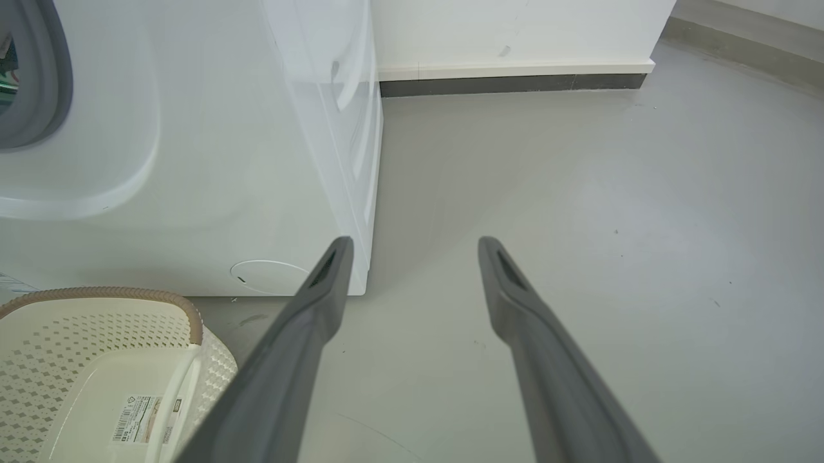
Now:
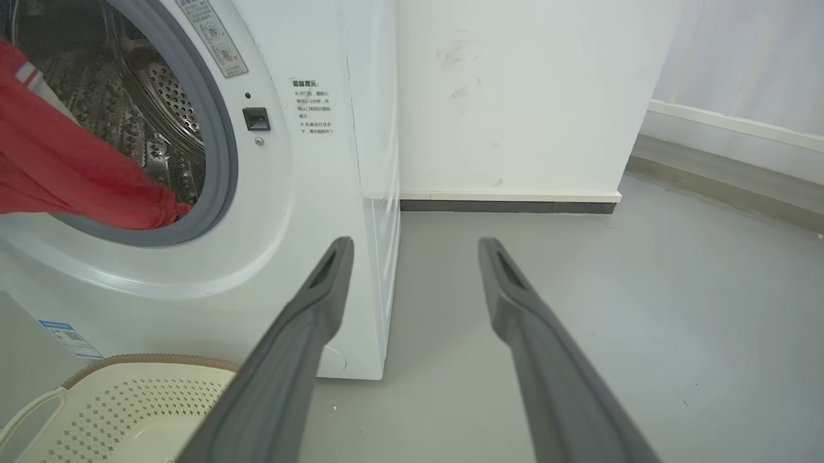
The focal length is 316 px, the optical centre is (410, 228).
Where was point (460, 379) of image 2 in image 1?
[457, 289]
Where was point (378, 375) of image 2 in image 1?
[361, 290]
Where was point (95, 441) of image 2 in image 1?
[40, 386]
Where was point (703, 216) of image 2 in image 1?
[745, 90]
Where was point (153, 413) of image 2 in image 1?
[106, 348]
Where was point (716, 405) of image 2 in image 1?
[749, 306]
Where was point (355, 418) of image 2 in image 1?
[337, 339]
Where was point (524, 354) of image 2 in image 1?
on the gripper
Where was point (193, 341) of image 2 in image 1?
[125, 268]
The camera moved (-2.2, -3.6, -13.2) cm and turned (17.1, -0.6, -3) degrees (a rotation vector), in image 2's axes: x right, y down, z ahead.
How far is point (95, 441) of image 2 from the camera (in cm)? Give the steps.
In image 1: (40, 386)
Lens distortion: too large to triangulate
Depth ≈ 45.3 cm
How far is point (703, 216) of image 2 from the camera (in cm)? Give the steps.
In image 1: (745, 90)
Lens distortion: too large to triangulate
Depth ≈ 99.9 cm
